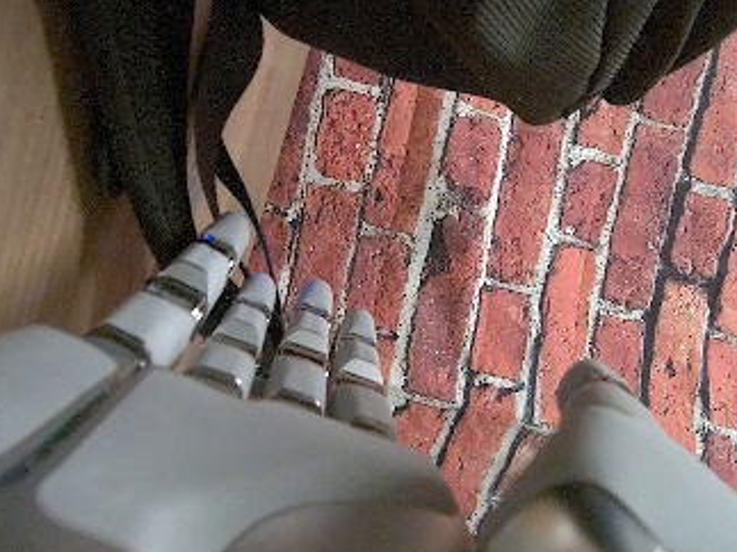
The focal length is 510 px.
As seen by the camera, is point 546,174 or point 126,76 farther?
point 546,174

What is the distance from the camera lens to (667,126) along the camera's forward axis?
0.566m

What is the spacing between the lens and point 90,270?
185 mm

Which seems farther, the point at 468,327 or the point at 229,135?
the point at 468,327

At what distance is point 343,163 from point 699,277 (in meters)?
0.417

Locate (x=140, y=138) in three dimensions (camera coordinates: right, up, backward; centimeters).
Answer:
(-6.7, 3.7, -14.8)

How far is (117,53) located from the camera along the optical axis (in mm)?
129

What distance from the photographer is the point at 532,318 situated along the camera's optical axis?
54.6 centimetres

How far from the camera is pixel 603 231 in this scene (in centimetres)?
56.4

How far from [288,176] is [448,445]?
1.045 ft

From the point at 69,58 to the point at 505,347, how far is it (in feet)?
1.564

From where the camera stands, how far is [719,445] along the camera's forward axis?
0.573 meters

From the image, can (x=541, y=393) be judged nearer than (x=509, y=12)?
No

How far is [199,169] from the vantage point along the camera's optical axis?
194 millimetres

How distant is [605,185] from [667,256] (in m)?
0.103

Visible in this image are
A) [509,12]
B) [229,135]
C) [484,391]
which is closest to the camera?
[509,12]

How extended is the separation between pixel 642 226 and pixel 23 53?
592 mm

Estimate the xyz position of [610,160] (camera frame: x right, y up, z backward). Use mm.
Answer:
(267, 117, -563)

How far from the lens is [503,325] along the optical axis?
54.0 centimetres

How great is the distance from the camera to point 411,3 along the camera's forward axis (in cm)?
13.1

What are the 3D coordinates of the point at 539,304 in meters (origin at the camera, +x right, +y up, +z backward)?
(0.185, -0.029, -0.549)

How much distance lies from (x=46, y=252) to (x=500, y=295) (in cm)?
45.7

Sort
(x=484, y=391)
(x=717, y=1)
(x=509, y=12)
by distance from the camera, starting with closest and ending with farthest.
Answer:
(x=509, y=12)
(x=717, y=1)
(x=484, y=391)
